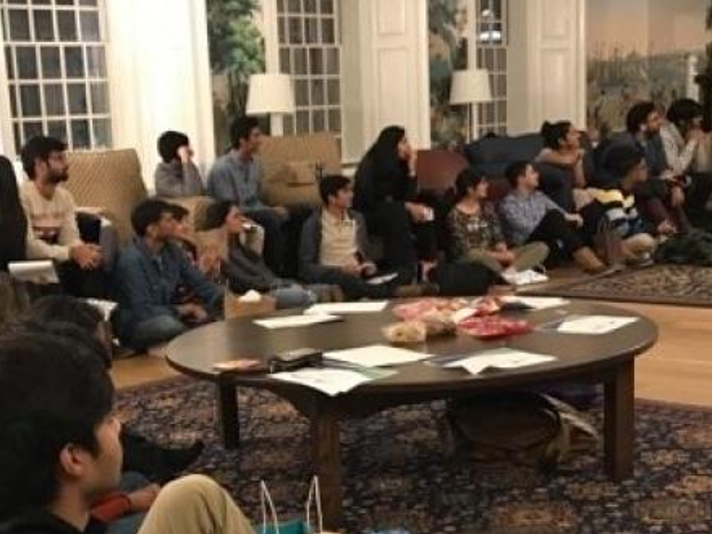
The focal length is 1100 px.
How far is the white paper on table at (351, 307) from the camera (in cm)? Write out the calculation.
Endpoints: (306, 310), (386, 307)
True span ≈ 30.2 cm
Apparent span = √((386 - 306)² + (310 - 307)²) = 80 px
Depth = focal length × true span / apparent span = 1100 × 30.2 / 80 = 415.2 cm
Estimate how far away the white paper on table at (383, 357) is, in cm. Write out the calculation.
Endpoints: (323, 356), (430, 356)
True span ≈ 32.1 cm
Apparent span = 430 - 323 = 107 px
Depth = focal length × true span / apparent span = 1100 × 32.1 / 107 = 330.0 cm
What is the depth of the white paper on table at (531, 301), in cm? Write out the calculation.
Endpoints: (501, 301), (569, 303)
True span ≈ 24.6 cm
Apparent span = √((569 - 501)² + (303 - 301)²) = 68 px
Depth = focal length × true span / apparent span = 1100 × 24.6 / 68 = 397.9 cm
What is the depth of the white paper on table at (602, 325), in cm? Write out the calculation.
Endpoints: (561, 321), (637, 321)
True span ≈ 24.6 cm
Apparent span = 637 - 561 = 76 px
Depth = focal length × true span / apparent span = 1100 × 24.6 / 76 = 356.1 cm
